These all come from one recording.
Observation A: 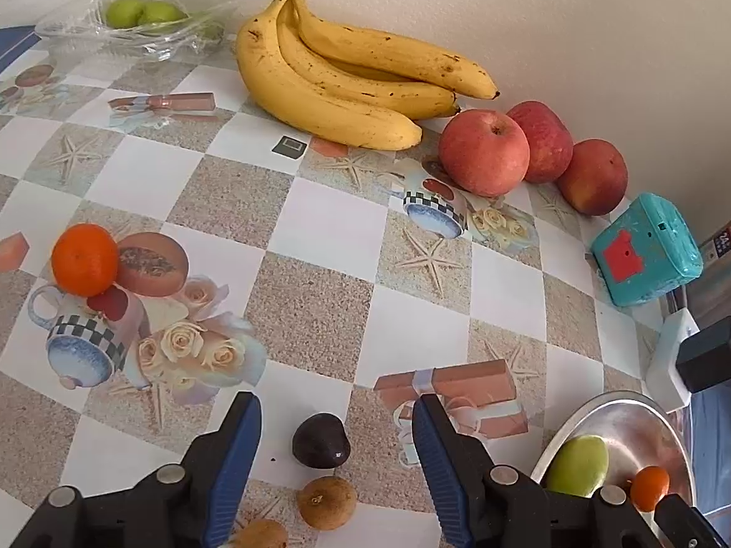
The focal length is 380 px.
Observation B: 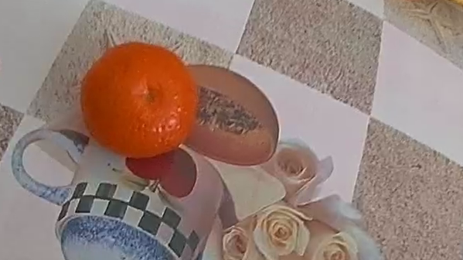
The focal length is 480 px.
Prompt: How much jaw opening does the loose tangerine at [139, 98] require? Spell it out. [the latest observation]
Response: Four centimetres.

